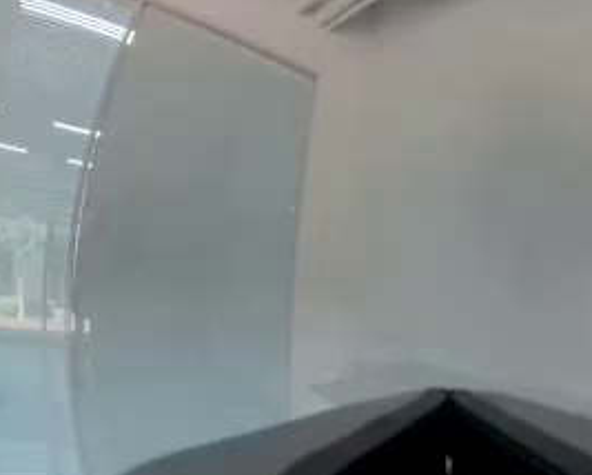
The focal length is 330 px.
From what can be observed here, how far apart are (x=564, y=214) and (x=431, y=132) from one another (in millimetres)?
713

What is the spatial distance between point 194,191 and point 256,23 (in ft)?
2.87

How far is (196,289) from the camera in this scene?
4.983 ft

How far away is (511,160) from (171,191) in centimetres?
133.7

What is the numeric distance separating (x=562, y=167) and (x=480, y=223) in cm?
36.2

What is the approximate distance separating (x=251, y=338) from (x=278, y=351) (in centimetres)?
16.1

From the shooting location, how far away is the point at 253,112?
1.62 metres

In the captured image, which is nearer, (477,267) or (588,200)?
(588,200)

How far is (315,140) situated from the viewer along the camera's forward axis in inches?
69.48

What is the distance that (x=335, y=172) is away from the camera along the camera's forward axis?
5.978ft

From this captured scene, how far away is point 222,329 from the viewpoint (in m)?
1.57

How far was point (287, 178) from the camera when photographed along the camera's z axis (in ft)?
5.61

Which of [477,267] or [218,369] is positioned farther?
[218,369]

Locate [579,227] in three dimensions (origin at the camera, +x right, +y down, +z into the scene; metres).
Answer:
(0.814, -0.029, 0.736)

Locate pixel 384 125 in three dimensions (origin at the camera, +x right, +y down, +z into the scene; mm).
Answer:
(416, -570, 1607)

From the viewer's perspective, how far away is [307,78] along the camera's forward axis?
174.2 cm

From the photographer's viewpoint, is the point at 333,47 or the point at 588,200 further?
the point at 333,47

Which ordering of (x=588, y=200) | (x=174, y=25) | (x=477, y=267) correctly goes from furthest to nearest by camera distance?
(x=174, y=25) → (x=477, y=267) → (x=588, y=200)

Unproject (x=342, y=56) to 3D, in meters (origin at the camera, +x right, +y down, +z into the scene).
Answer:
(0.206, -1.042, 1.821)

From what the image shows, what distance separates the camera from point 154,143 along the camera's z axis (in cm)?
142.6

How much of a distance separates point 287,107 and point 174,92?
0.54 m

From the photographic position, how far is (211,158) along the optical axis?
1.54 m

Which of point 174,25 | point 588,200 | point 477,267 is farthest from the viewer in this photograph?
point 174,25
